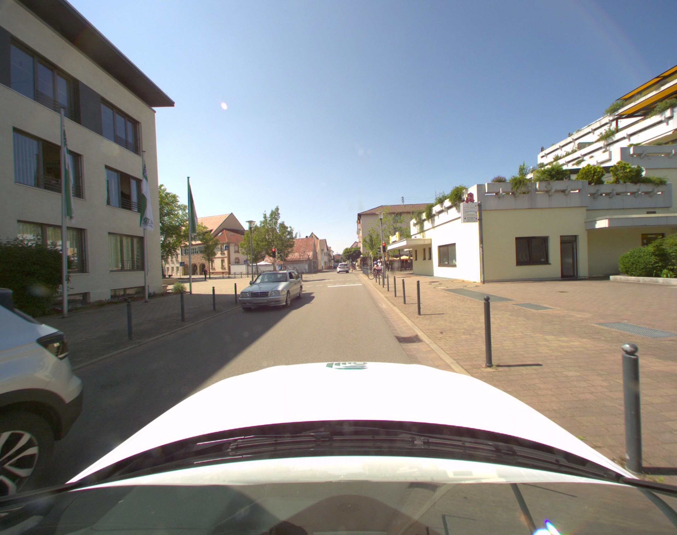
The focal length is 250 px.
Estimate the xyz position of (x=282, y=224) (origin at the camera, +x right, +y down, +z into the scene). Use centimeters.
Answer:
(-648, -443, 2723)

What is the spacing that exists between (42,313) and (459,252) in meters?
17.1

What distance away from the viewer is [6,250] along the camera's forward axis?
7684mm

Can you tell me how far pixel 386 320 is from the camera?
6.88m

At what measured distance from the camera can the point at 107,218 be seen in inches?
486

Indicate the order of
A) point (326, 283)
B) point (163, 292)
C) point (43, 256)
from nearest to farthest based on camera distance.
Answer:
1. point (43, 256)
2. point (163, 292)
3. point (326, 283)

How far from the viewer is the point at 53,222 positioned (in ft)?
32.9

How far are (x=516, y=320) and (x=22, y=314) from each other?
760cm

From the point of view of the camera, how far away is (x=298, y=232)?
27.2m

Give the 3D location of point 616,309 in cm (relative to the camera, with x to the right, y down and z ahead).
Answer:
(672, 106, 624)

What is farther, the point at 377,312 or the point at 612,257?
the point at 612,257

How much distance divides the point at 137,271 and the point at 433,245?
771 inches

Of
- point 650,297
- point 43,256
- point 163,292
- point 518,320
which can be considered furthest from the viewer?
point 163,292

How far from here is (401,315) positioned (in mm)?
7230

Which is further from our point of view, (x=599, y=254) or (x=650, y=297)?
(x=599, y=254)

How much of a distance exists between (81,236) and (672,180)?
3359 centimetres

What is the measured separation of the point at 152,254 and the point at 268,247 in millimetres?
11206

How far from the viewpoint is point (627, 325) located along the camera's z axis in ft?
16.4

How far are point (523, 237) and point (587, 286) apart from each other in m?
4.37

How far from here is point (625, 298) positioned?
7427 millimetres

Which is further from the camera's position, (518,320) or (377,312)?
(377,312)

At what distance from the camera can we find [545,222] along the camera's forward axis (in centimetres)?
1379

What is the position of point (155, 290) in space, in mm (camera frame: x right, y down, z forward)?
(-11327, 1432, 15252)
